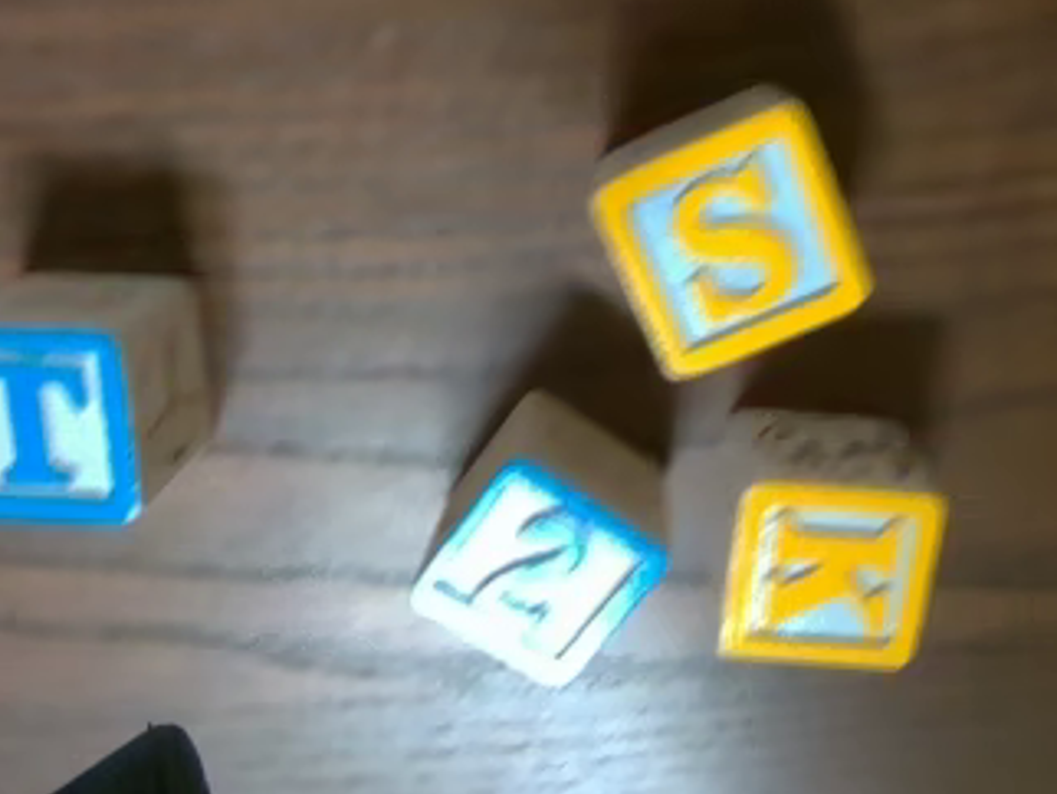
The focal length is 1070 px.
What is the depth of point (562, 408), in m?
0.181
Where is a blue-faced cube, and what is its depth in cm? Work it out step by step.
Location: (549, 562)
Edges: (482, 647), (619, 443)
Apparent size = √((619 − 482)² + (647 − 443)²) = 246 px
True size ≈ 4.0 cm
Depth = focal length × true size ÷ apparent size = 1070 × 4.0 ÷ 246 = 17.4 cm
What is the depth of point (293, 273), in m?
0.176
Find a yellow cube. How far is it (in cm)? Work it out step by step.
Location: (838, 510)
Edges: (815, 665), (833, 419)
Apparent size = √((833 − 815)² + (665 − 419)²) = 247 px
True size ≈ 4.0 cm
Depth = focal length × true size ÷ apparent size = 1070 × 4.0 ÷ 247 = 17.3 cm
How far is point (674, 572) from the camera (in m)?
0.197
